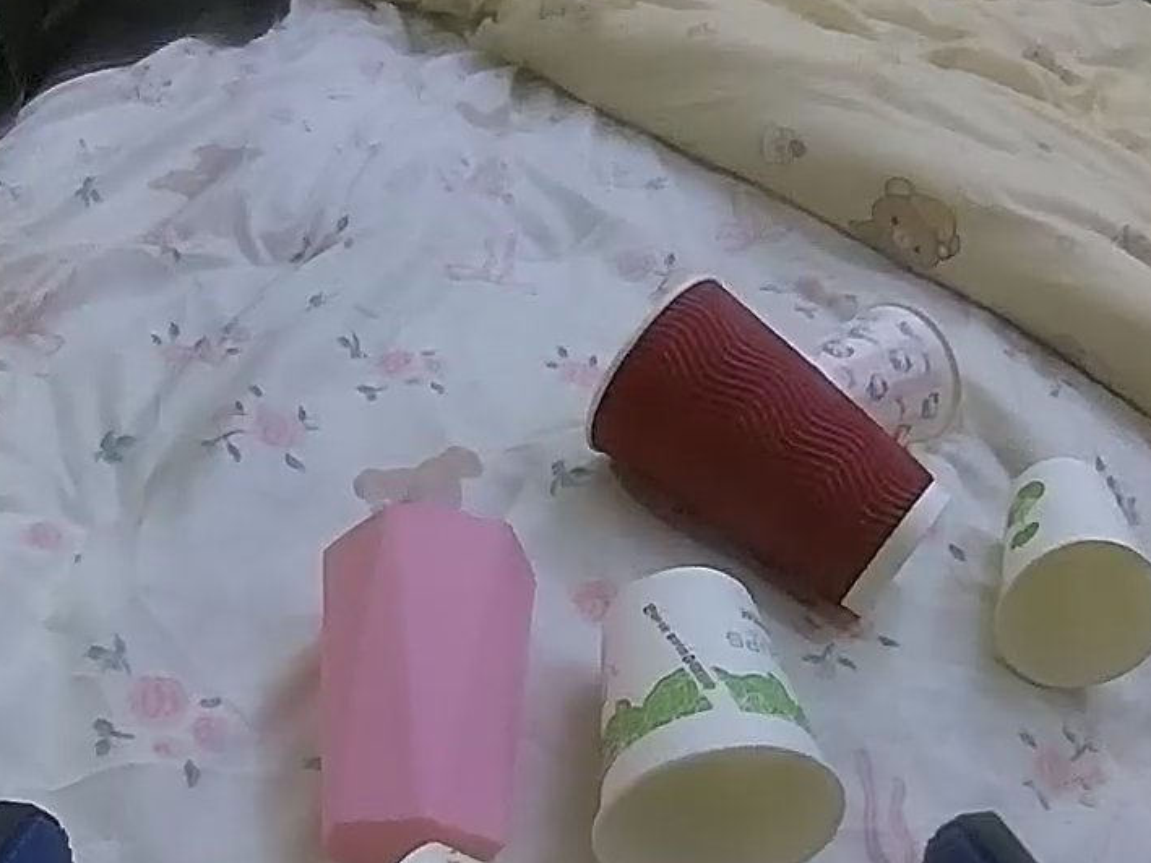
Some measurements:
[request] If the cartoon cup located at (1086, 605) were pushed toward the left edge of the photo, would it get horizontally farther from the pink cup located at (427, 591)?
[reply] no
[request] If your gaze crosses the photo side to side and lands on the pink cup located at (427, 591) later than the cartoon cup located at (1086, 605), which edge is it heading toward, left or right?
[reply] left
